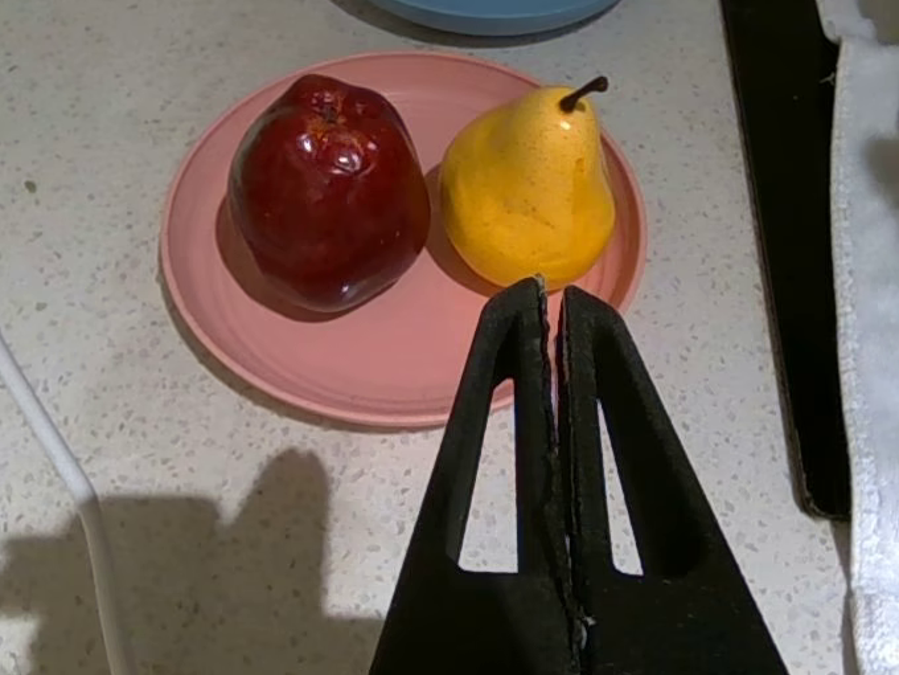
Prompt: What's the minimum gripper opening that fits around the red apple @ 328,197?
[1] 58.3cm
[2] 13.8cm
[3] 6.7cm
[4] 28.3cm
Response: 3

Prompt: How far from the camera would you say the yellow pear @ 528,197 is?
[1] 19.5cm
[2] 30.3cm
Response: 2

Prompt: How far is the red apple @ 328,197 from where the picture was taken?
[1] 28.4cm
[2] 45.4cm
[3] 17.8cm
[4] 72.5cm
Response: 1

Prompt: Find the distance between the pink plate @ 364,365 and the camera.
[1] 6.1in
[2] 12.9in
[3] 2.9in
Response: 2

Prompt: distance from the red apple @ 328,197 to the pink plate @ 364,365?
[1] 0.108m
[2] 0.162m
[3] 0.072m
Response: 3

